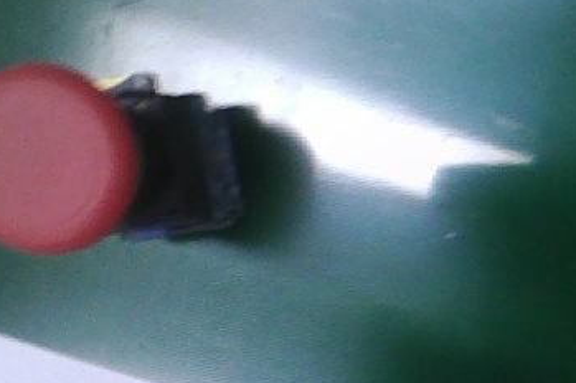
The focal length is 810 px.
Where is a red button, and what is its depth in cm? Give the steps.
Location: (43, 157)
Edge pixels: (43, 65), (43, 253)
Size in the image = 253 − 65 = 188 px
Actual size ≈ 3.0 cm
Depth = focal length × actual size ÷ size in the image = 810 × 3.0 ÷ 188 = 12.9 cm
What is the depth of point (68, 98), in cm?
12.7
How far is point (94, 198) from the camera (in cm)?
12.8
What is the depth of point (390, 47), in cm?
22.2
